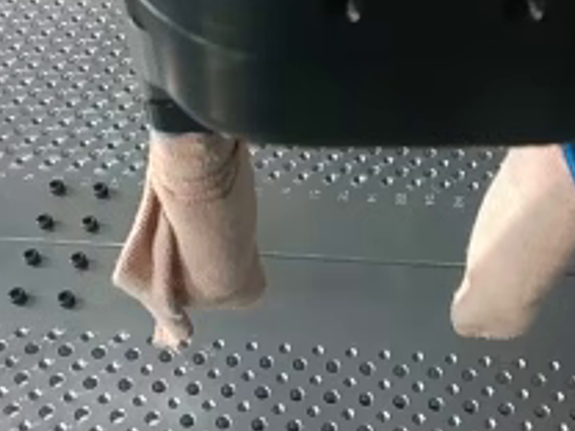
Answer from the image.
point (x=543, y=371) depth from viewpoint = 490 millimetres
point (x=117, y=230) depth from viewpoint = 565 millimetres
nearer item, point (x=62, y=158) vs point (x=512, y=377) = point (x=512, y=377)
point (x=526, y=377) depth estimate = 488 millimetres
